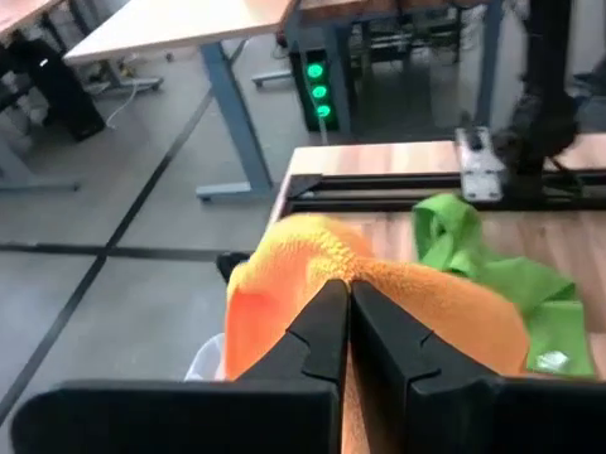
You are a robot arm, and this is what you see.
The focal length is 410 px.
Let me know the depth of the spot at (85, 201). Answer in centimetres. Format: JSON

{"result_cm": 247.6}

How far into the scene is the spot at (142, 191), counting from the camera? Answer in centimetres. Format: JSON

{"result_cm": 241.5}

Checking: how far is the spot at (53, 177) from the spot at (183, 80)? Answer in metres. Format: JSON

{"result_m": 1.275}

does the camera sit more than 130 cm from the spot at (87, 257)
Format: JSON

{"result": true}

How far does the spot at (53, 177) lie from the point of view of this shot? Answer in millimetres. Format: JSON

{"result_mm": 2753}

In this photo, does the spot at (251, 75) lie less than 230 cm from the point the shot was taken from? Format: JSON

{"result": false}

